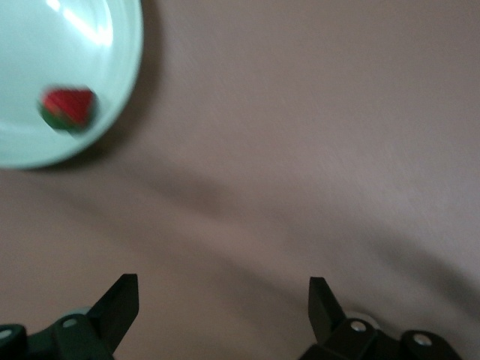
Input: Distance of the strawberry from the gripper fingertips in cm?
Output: Around 16.6 cm to the strawberry.
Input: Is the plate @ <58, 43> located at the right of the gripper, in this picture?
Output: No
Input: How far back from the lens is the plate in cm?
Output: 21.6 cm or so.
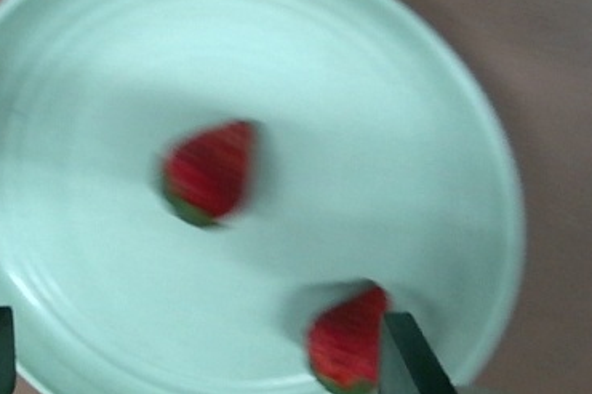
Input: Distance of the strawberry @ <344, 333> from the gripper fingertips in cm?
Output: Around 7.1 cm to the strawberry @ <344, 333>.
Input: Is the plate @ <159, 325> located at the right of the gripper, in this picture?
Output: No
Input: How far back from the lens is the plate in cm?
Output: 24.7 cm or so.
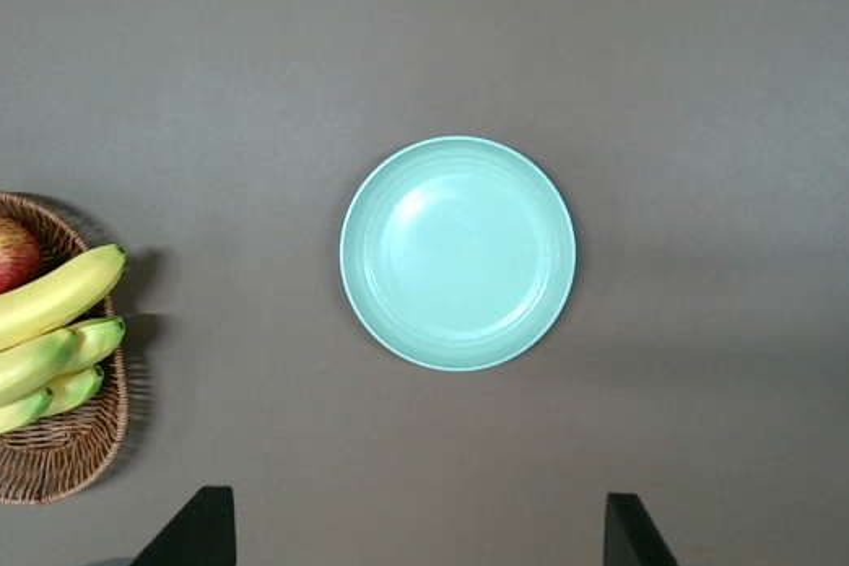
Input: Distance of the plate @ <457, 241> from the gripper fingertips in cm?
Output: Around 40.0 cm to the plate @ <457, 241>.
